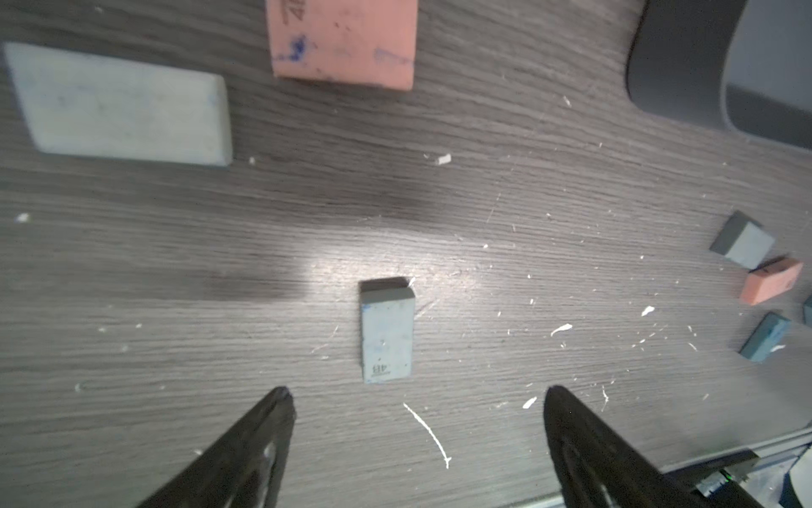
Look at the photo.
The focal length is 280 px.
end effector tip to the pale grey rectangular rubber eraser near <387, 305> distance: 43 mm
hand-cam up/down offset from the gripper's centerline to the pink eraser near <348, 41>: up: 101 mm
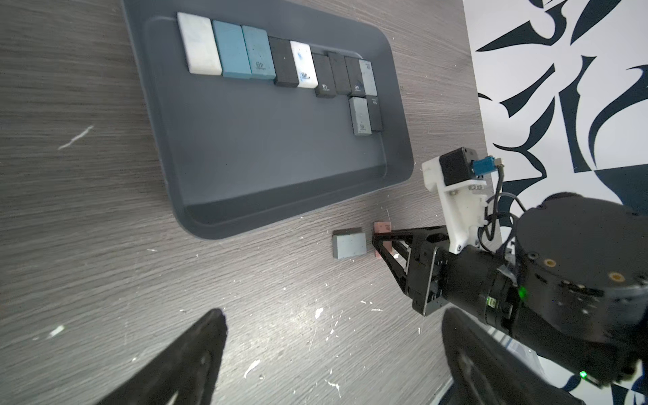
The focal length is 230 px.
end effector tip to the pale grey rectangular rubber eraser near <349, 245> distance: 174 mm
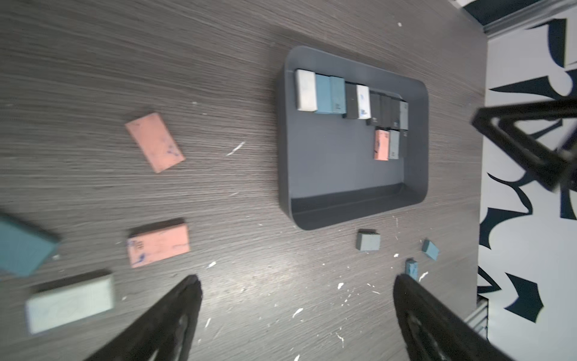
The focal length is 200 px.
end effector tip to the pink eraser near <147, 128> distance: 172 mm
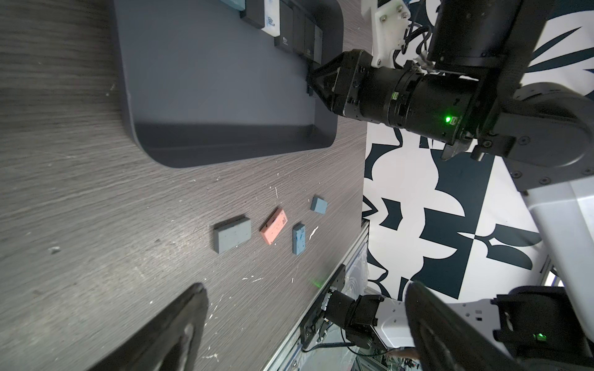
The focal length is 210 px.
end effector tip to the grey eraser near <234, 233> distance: 163 mm
